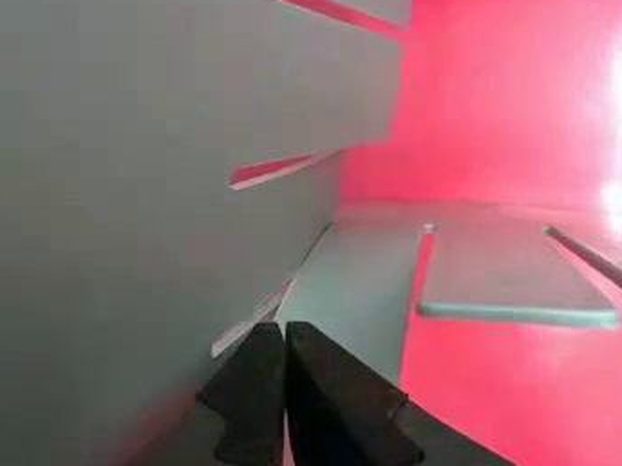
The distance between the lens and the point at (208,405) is 71 millimeters.
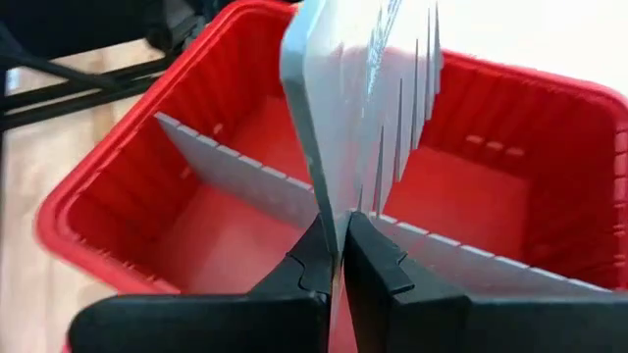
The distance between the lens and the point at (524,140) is 480 millimeters.
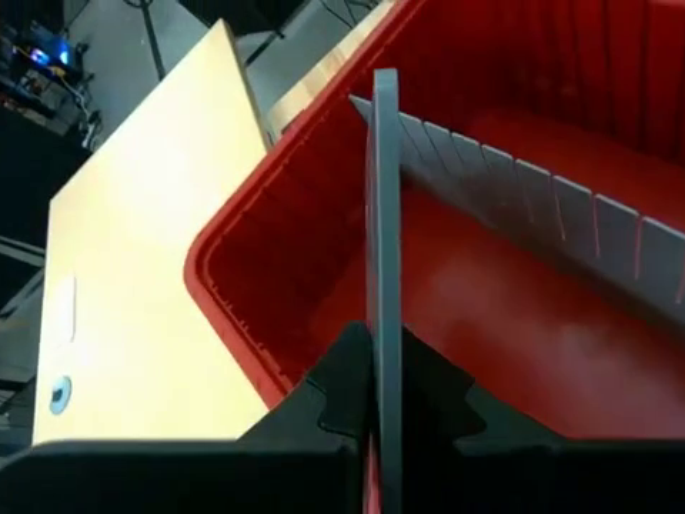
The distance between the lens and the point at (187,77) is 1078 millimeters.
